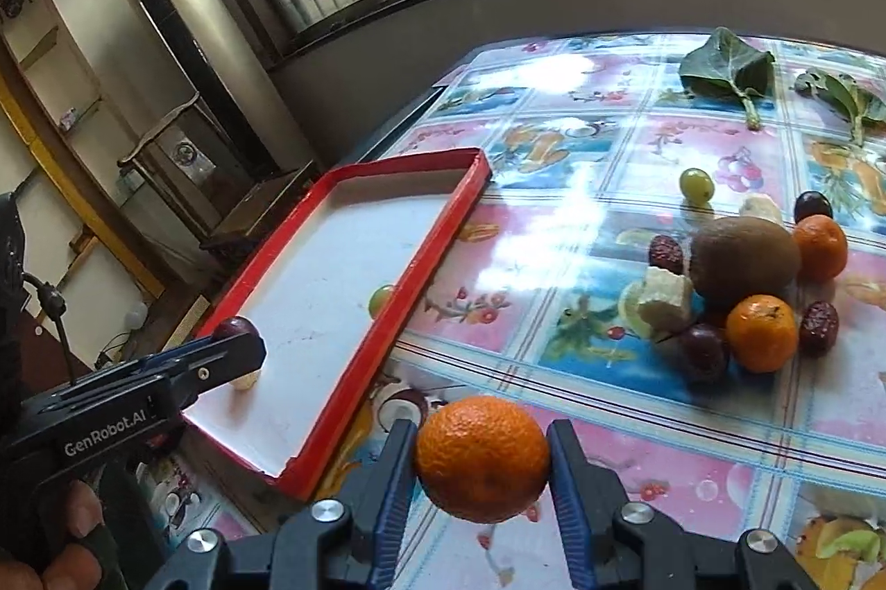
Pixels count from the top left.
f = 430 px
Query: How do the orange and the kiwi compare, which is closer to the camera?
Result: The orange
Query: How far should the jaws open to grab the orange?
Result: 0.034 m
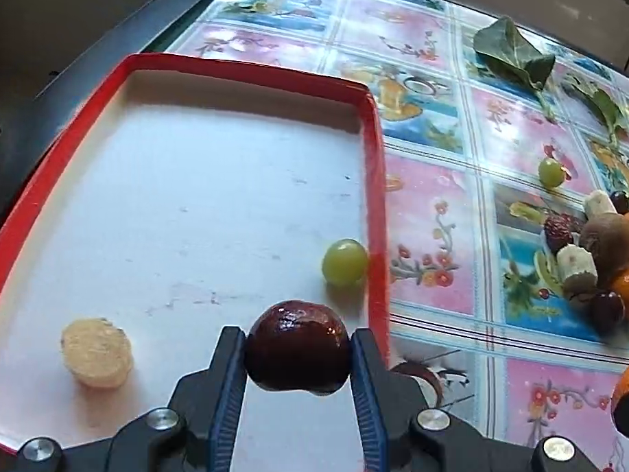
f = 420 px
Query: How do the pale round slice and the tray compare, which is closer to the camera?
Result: The pale round slice
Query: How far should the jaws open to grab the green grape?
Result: 0.025 m
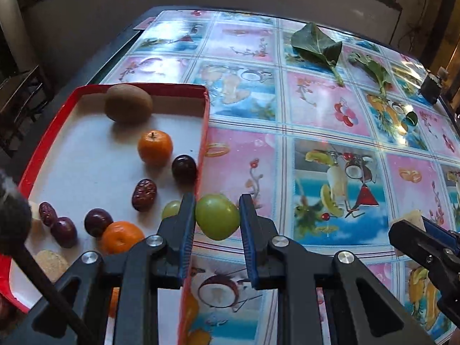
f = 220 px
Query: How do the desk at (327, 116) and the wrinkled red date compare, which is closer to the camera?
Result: The wrinkled red date
